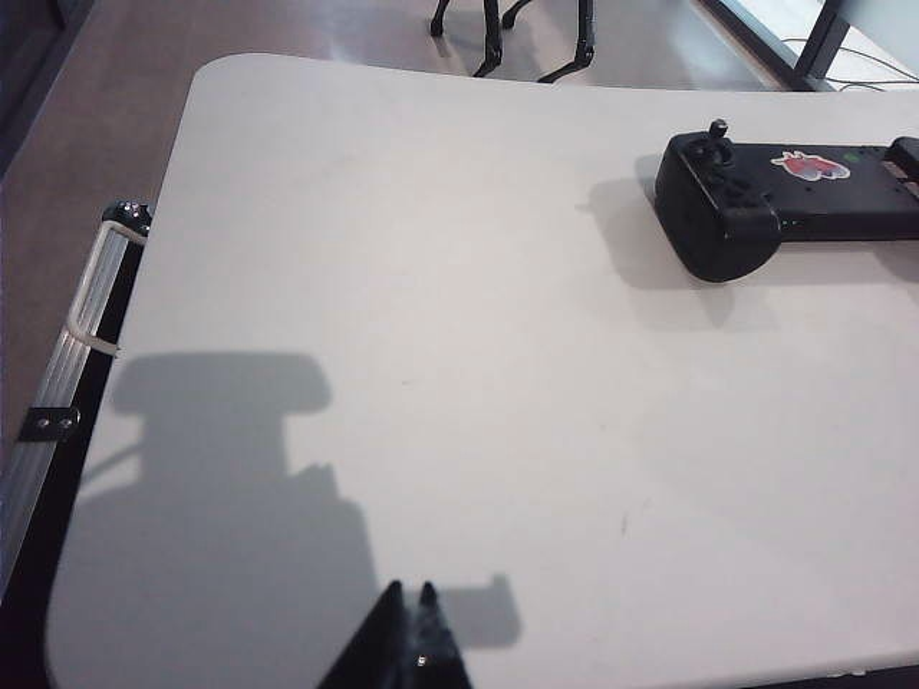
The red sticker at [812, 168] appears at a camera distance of 419 mm.
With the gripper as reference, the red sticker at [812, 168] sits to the right.
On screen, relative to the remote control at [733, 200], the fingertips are lower.
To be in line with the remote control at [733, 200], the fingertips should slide 150 mm right.
